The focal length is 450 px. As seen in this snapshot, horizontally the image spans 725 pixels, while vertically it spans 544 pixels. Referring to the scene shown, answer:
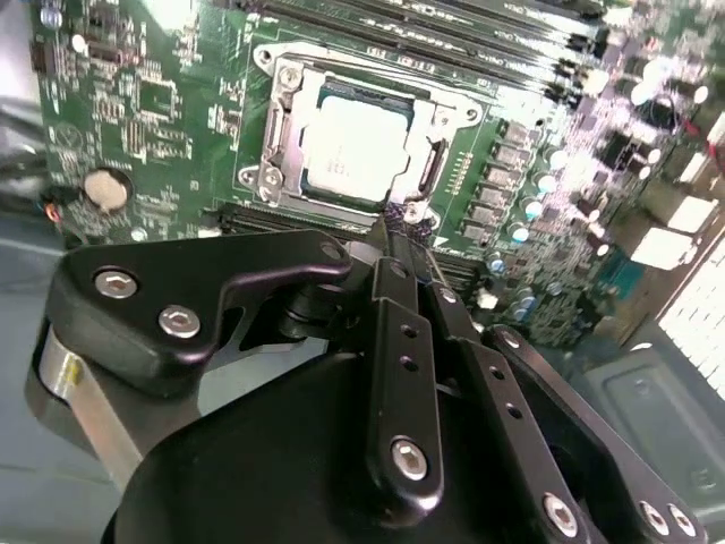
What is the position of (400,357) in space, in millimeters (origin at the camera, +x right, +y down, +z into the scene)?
(7, 16, 82)

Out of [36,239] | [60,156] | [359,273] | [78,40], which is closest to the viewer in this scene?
[359,273]

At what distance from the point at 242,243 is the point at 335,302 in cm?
2.8

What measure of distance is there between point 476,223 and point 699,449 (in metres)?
0.13

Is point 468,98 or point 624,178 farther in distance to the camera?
point 624,178

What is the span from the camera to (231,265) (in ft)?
0.29

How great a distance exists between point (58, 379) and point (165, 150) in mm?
163

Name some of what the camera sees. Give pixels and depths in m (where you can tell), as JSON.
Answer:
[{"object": "cpu cover", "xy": [282, 126], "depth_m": 0.200}, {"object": "thin wire lever", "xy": [437, 168]}]

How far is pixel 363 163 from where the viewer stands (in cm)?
20.7

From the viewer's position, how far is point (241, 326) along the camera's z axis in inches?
3.81

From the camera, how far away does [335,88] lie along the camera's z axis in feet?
0.63

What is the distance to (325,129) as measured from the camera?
0.20m

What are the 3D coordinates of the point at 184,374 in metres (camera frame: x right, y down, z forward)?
(-0.027, 0.016, 0.069)

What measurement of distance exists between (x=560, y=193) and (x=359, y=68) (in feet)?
0.38

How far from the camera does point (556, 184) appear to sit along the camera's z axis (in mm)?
220

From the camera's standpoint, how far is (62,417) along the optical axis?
0.258 feet

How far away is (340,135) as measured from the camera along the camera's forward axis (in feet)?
0.66

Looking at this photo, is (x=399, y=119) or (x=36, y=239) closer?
(x=399, y=119)
